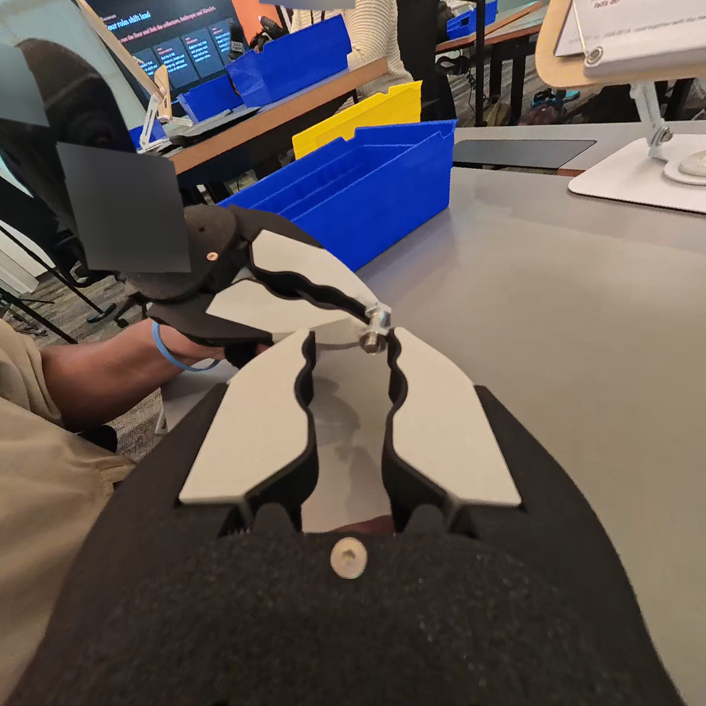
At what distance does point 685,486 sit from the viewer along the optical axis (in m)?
0.157

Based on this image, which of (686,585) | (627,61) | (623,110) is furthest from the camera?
(623,110)

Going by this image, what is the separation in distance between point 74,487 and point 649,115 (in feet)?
2.199

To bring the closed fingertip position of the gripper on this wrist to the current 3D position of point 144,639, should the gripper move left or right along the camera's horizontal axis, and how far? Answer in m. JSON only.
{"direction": "left", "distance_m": 0.028}

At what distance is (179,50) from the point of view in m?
2.739

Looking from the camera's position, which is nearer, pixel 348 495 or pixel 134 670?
pixel 134 670

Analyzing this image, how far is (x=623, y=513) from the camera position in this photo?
15.7 centimetres

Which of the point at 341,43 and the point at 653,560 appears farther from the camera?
the point at 341,43

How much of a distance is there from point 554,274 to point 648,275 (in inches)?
2.66

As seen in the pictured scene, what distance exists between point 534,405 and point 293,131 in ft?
2.687

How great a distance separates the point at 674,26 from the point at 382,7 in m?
1.111

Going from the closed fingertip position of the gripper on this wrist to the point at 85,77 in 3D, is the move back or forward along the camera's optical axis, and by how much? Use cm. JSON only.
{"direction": "back", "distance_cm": 3.7}

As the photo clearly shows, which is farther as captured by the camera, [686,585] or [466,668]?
[686,585]

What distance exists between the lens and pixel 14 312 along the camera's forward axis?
9.632 ft

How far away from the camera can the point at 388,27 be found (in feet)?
3.271

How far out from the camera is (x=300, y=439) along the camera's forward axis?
2.94 inches

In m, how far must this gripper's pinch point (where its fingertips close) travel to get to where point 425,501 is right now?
0.089

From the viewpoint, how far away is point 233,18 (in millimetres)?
2786

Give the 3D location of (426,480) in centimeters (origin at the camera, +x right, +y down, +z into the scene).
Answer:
(1.6, 2.8, 6.5)

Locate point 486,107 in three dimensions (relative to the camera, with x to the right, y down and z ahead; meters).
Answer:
(1.122, -2.066, 2.493)

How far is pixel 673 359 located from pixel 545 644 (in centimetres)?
25.4

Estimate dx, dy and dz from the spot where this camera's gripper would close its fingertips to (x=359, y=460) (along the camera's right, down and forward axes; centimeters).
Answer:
(0.6, 8.9, 7.5)

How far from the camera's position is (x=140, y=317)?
2.257 m

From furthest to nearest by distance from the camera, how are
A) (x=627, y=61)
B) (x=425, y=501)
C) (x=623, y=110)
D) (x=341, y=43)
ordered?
(x=623, y=110) > (x=341, y=43) > (x=627, y=61) > (x=425, y=501)

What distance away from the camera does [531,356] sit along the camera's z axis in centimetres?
23.5

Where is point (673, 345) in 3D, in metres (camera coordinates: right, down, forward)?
(0.226, -0.006, 0.209)
